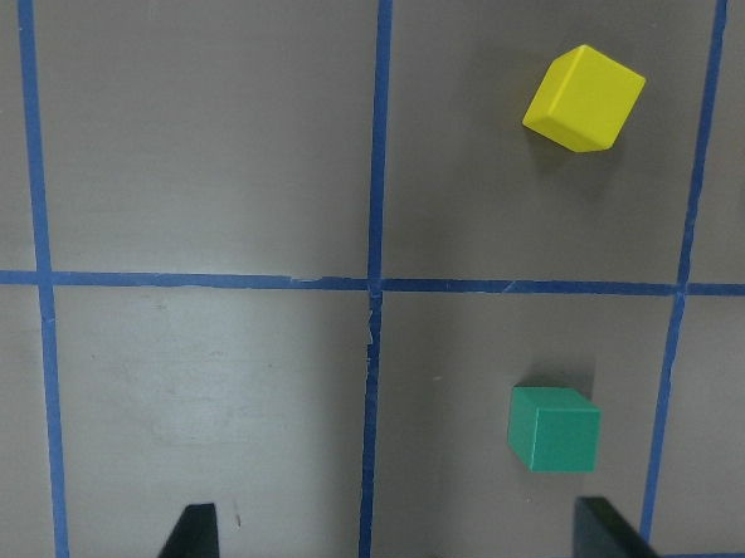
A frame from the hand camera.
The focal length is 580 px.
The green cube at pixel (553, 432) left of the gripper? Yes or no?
No.

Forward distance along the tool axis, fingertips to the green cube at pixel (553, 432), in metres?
I'd say 0.254m.

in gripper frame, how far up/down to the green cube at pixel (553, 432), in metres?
Move the gripper 0.063m down.

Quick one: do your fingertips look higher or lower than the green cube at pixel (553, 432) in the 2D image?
The fingertips are lower in the 2D image.

